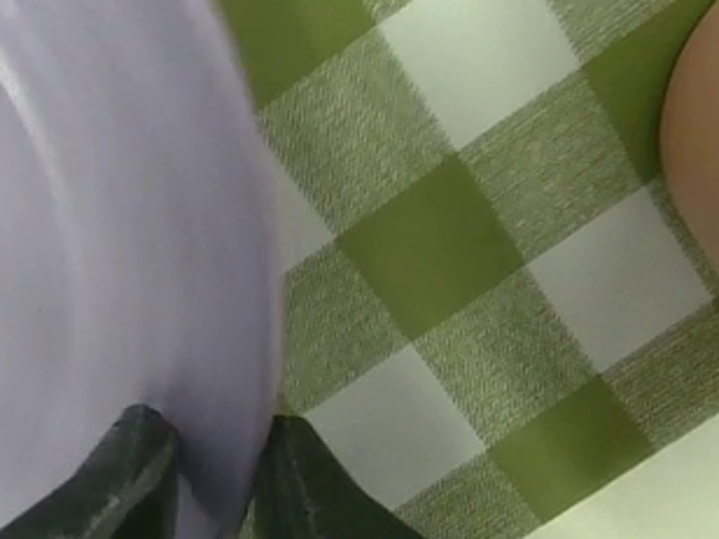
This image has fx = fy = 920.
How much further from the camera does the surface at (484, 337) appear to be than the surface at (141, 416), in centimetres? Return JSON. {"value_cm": 3.4}
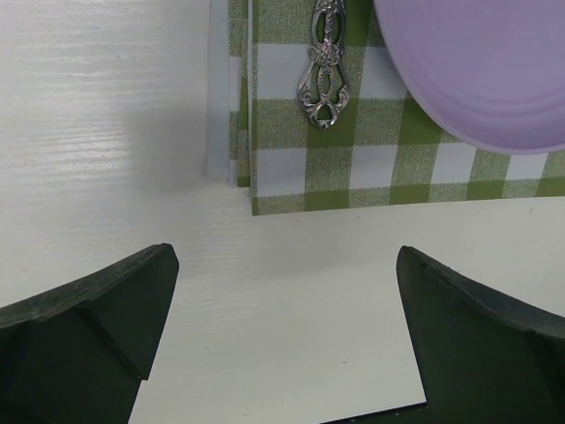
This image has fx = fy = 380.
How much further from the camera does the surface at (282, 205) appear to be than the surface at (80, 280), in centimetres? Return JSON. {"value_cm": 9.5}
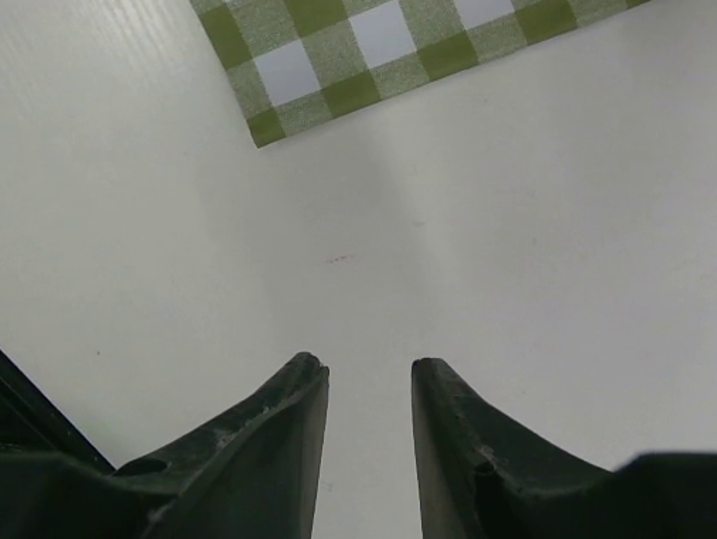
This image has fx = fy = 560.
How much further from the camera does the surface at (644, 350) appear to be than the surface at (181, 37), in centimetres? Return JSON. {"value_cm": 11.2}
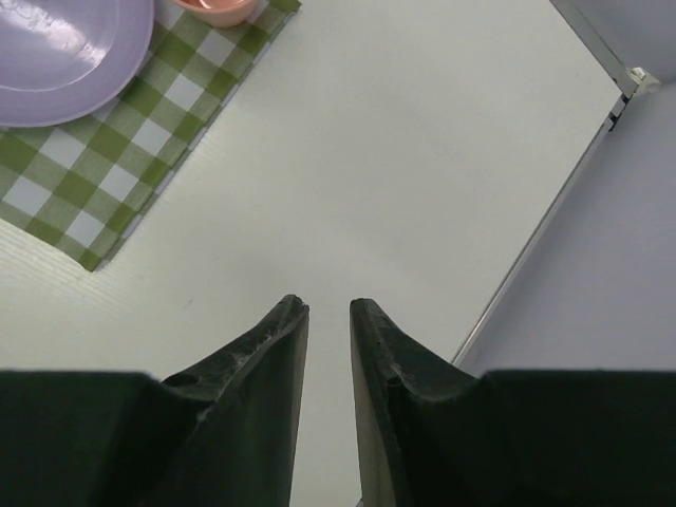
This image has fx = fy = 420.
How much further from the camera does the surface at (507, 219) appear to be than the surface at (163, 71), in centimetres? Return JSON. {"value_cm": 14.2}
